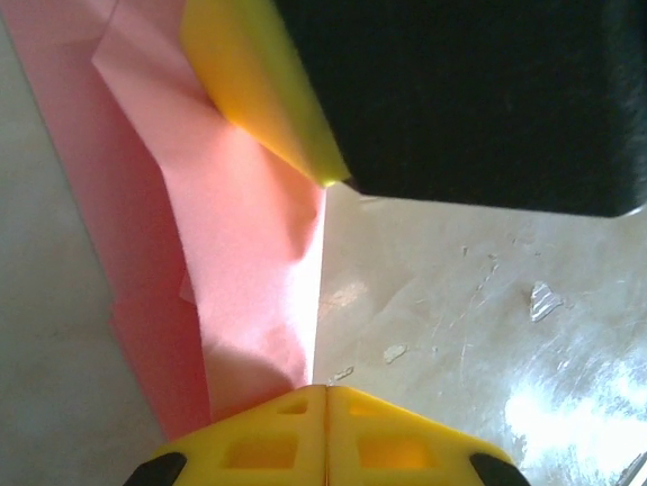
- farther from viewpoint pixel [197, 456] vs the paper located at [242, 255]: paper located at [242, 255]
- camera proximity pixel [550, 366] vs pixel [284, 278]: pixel [284, 278]
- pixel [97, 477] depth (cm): 8.2
